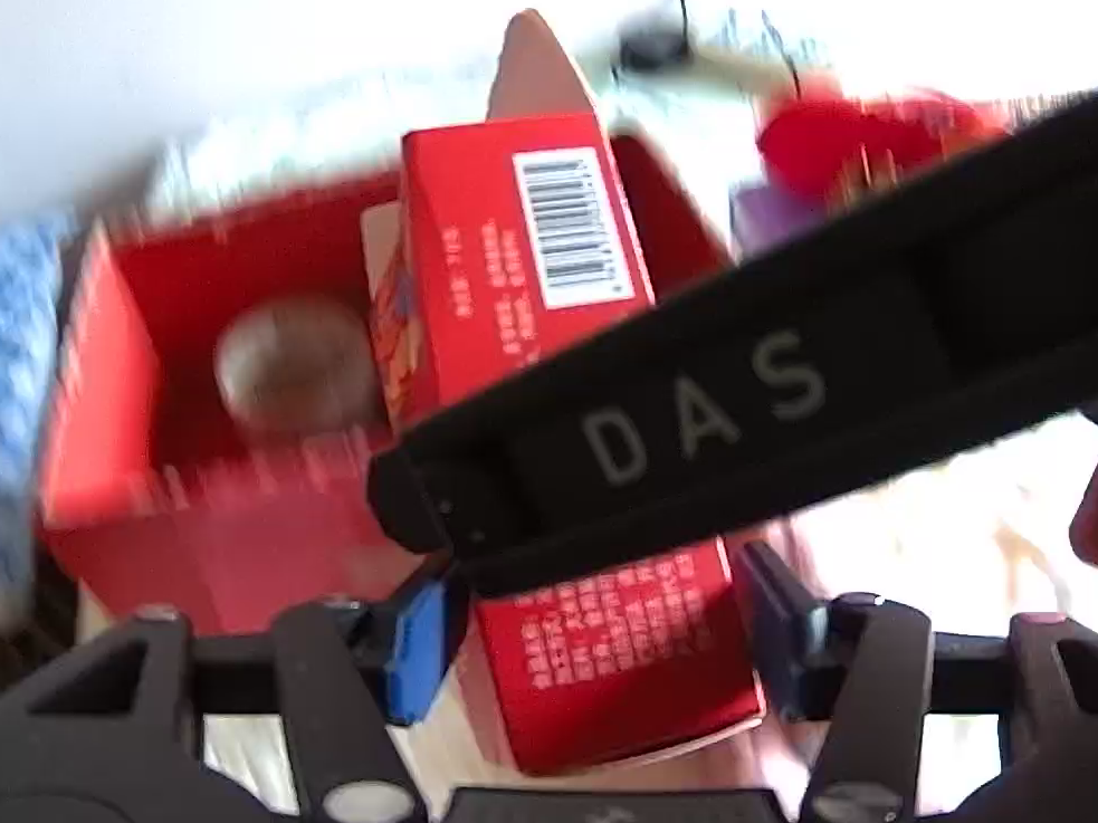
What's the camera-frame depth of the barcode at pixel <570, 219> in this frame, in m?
0.155 metres

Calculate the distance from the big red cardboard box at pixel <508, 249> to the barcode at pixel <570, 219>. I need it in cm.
1.3 centimetres

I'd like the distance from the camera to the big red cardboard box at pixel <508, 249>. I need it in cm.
15.1 centimetres

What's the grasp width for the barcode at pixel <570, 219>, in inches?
0.7 inches

